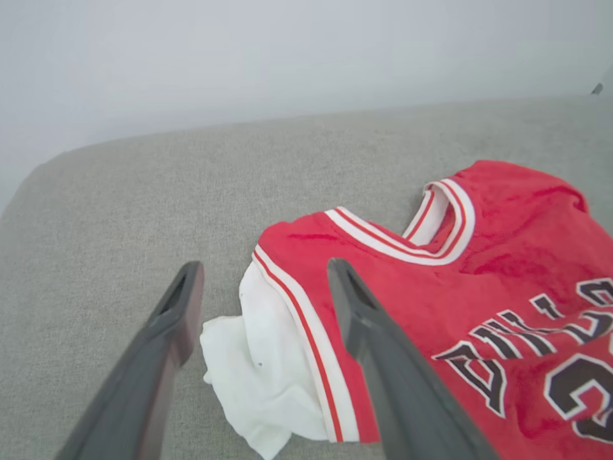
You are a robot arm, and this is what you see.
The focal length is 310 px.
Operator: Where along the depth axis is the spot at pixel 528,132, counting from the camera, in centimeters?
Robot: 38.4 cm
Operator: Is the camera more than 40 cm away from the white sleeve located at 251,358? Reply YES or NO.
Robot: NO
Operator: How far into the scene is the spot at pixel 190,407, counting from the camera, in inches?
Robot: 8.3 in
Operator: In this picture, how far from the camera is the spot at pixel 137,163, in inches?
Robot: 14.1 in
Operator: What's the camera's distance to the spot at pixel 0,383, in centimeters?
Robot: 21.2 cm
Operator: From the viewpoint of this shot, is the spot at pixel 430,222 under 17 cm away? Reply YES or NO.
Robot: NO
